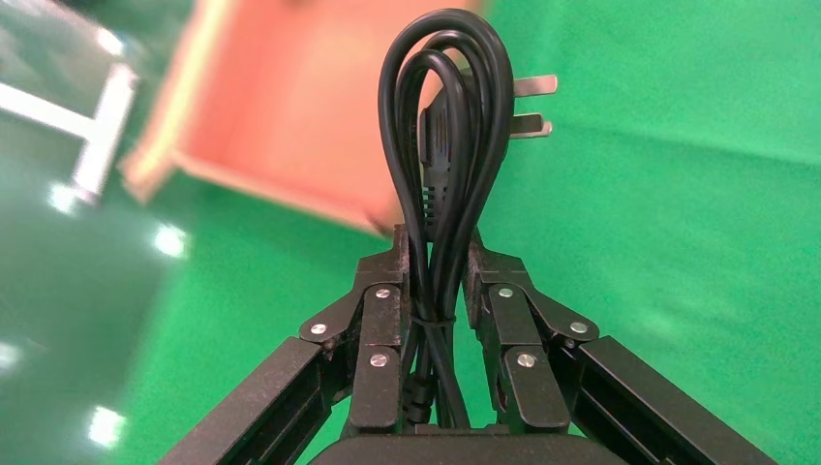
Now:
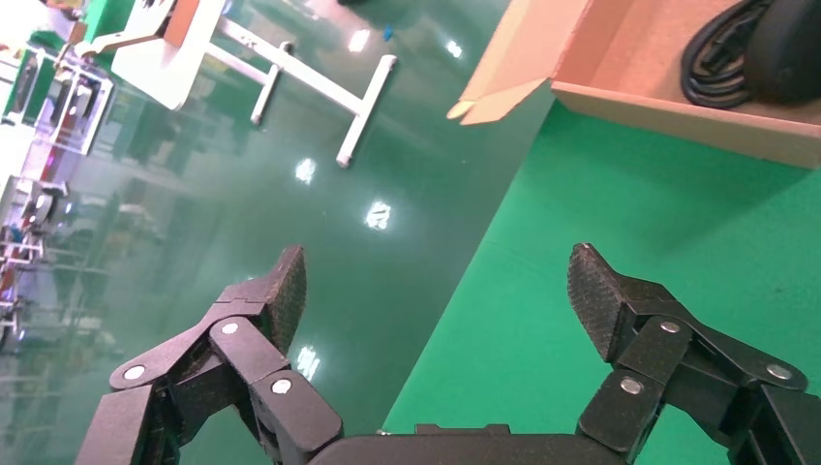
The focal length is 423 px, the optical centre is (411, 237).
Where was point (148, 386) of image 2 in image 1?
on the gripper
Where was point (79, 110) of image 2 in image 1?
out of view
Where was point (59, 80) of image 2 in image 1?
out of view
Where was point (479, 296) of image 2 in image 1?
[163, 385]
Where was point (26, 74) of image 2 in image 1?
out of view
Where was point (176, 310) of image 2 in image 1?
out of view
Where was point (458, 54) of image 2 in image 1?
hidden
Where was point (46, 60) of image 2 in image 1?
out of view
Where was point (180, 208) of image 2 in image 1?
out of view
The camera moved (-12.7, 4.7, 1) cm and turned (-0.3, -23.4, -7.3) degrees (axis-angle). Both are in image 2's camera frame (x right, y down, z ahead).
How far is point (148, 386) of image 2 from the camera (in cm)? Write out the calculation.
Match in image 1: it moves with the camera, so can't triangulate
Estimated depth: about 8.8 cm
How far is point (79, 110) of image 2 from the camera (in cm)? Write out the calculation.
Match in image 1: out of view, so can't triangulate
Estimated depth: about 345.2 cm
